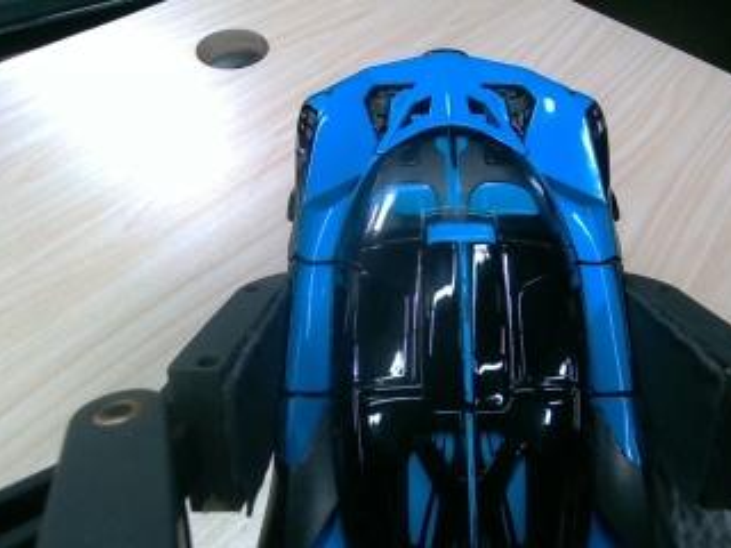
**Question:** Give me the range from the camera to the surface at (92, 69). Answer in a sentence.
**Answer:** Looking through the camera, the surface at (92, 69) is about 0.336 meters away.

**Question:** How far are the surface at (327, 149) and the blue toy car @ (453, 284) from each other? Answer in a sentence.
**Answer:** Measured point to point, the surface at (327, 149) and the blue toy car @ (453, 284) are 0.035 meters apart.

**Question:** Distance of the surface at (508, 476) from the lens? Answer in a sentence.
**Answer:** The surface at (508, 476) appears at a camera distance of 0.071 meters.

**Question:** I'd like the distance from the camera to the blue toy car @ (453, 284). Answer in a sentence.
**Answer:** The camera sees the blue toy car @ (453, 284) at a depth of 0.078 meters.

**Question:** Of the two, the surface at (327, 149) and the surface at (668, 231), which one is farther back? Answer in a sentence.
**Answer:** Between the surface at (327, 149) and the surface at (668, 231), the one lying at greater depth is the surface at (668, 231).

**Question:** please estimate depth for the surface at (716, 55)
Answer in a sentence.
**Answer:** From where the picture was taken, the surface at (716, 55) is about 0.425 meters away.

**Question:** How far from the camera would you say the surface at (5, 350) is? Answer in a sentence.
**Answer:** The surface at (5, 350) sits 0.225 meters from the camera.

